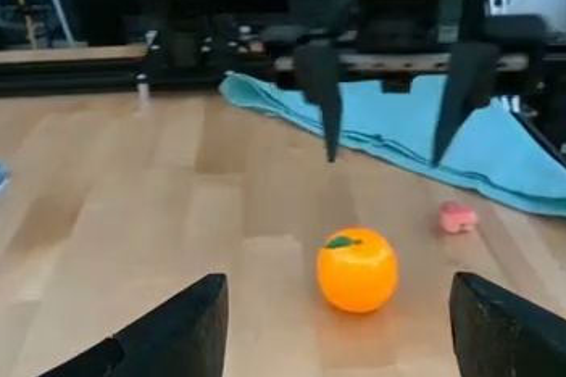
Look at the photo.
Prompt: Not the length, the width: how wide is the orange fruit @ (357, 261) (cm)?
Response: 5.0 centimeters

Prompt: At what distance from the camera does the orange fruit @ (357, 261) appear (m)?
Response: 0.327 meters

